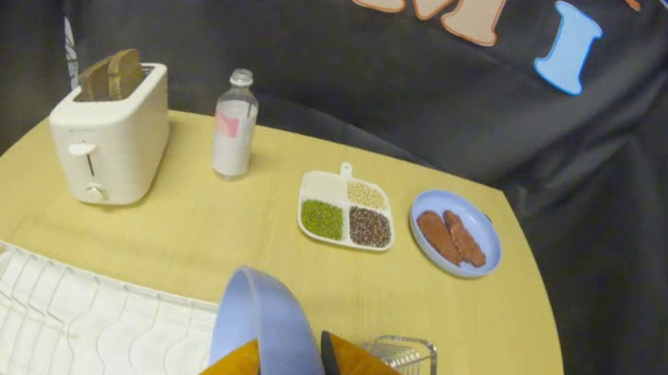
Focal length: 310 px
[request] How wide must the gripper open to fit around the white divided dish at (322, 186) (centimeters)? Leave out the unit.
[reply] 15.4
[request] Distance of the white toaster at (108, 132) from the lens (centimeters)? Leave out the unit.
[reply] 30.2
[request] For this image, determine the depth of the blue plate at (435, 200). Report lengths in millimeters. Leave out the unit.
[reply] 546
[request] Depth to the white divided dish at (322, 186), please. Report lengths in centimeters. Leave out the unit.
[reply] 50.6
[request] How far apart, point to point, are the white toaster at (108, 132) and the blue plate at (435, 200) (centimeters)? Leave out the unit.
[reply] 54.5
